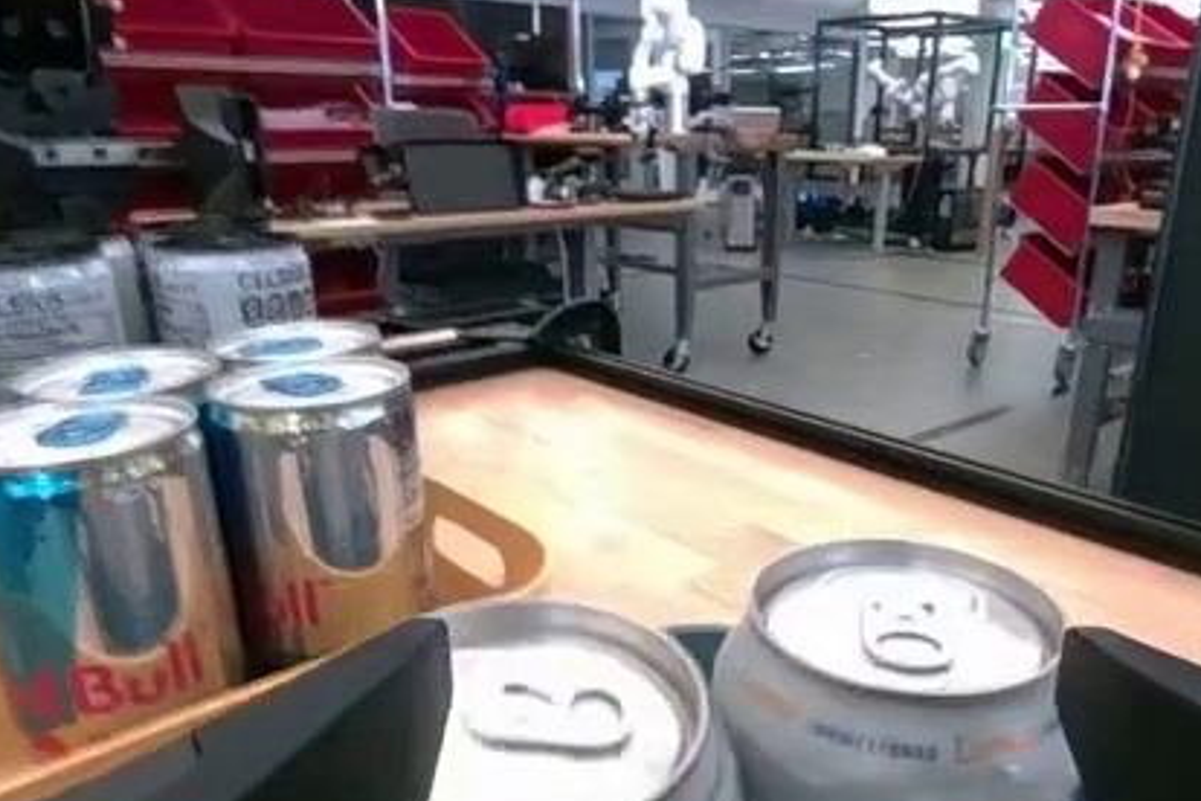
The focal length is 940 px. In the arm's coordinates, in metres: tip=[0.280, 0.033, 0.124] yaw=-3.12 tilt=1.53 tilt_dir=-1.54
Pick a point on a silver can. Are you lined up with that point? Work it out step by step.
Silver can: pixel (587, 799)
Going straight down, the gripper lands: below the image
Error right in the image: about -0.024 m
Error up in the image: about 0.027 m
Image right, in the arm's axes = (cos(yaw), sin(yaw)) = (cos(-3.12), sin(-3.12)) = (-1.000, -0.022)
Image up, in the arm's axes = (-sin(yaw), cos(yaw)) = (0.022, -1.000)
Move = error right * image right + error up * image up = -0.024 * (-1.000, -0.022) + 0.027 * (0.022, -1.000) = (0.025, -0.026) m
Goal = tip + move = (0.280, 0.033) + (0.025, -0.026) = (0.305, 0.007) m
Distance to move = sqrt(0.025^2 + (-0.026)^2) = 0.036 m
Lined up (within 0.02 m)? 0.036 >= 0.02, so no
